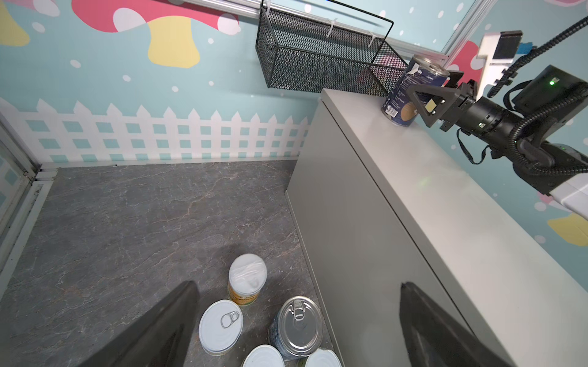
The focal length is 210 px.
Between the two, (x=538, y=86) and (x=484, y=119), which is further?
(x=484, y=119)

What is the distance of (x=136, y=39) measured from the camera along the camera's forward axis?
43.9cm

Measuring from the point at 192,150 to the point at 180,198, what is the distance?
17.2 cm

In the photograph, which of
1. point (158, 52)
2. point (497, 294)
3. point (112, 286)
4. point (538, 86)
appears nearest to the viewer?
point (497, 294)

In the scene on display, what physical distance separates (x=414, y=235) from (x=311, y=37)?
0.51 metres

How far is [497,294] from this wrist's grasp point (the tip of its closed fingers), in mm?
261

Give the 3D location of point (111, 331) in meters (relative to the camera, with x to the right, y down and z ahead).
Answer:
(-0.335, 0.259, 0.368)

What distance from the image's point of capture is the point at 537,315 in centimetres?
21.9

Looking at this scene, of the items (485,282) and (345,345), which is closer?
(485,282)

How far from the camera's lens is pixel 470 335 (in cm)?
6.5

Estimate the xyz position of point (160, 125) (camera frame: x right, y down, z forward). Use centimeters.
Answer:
(-39.1, -13.6, 58.2)

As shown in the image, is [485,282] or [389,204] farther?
[389,204]

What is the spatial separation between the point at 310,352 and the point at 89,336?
38.3cm

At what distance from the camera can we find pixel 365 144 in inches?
13.50

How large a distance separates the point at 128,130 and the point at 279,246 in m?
0.51

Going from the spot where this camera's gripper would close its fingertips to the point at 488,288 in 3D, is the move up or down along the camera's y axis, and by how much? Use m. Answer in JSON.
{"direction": "down", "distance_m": 0.063}

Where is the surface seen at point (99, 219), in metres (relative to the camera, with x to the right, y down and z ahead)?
(-0.461, 0.093, 0.477)

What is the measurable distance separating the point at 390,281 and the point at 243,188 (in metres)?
0.48

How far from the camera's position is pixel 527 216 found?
578 mm

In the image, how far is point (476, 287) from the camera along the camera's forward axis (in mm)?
220

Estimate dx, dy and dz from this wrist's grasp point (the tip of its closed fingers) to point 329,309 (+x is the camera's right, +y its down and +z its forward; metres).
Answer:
(0.072, 0.229, 0.368)

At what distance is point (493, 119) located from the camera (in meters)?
0.35

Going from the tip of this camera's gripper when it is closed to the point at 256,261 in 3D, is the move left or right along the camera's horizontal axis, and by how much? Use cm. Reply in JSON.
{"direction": "left", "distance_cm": 8.6}

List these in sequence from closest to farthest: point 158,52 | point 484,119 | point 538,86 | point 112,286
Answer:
point 538,86, point 484,119, point 112,286, point 158,52

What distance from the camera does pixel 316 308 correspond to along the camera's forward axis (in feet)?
1.26

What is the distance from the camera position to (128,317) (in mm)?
386

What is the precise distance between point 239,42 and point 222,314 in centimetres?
56.4
